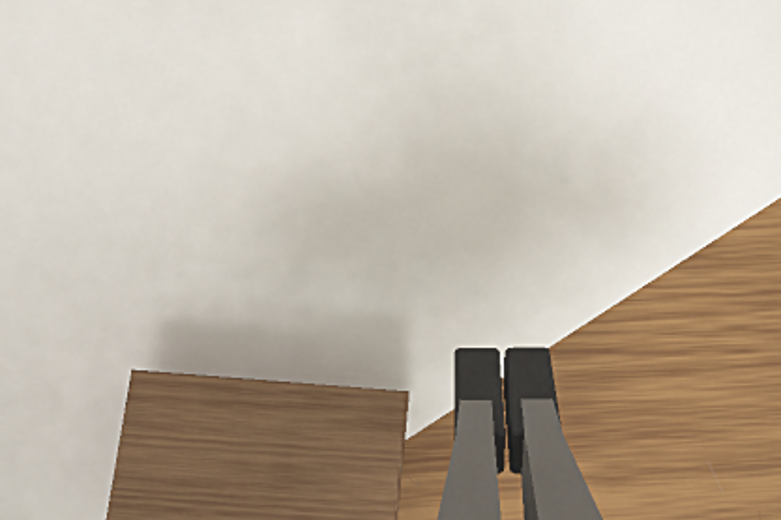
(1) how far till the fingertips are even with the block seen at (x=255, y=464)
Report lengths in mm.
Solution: 17
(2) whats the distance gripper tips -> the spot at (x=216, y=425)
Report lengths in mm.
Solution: 91
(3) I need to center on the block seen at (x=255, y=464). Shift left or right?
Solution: left
